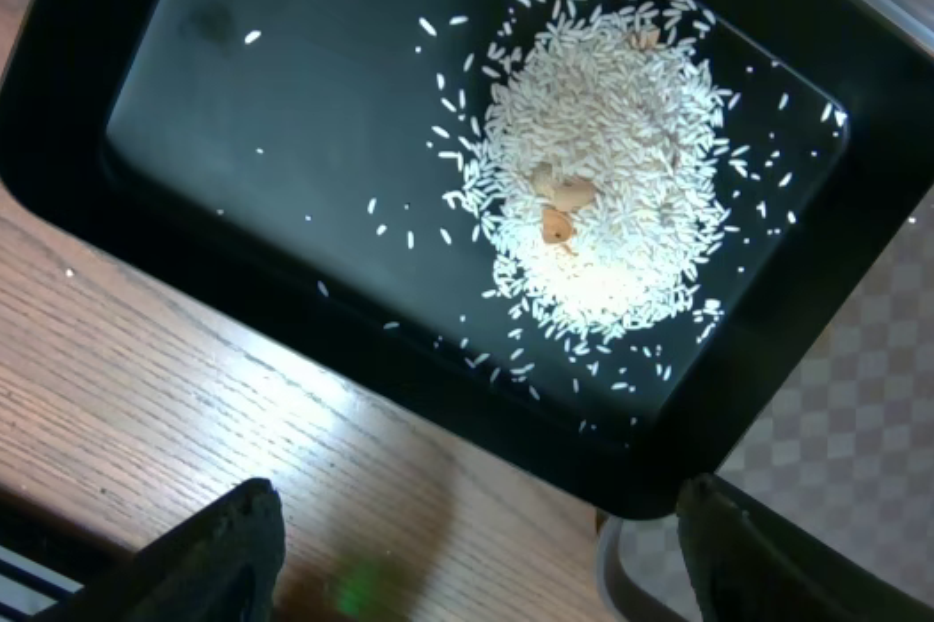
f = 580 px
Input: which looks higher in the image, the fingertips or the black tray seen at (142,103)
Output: The black tray seen at (142,103).
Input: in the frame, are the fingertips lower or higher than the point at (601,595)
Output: Higher.
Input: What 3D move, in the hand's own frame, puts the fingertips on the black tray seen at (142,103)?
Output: 12.2 centimetres to the left, then 4.5 centimetres up, then 15.0 centimetres forward.
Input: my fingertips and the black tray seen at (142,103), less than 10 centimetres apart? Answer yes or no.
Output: No.
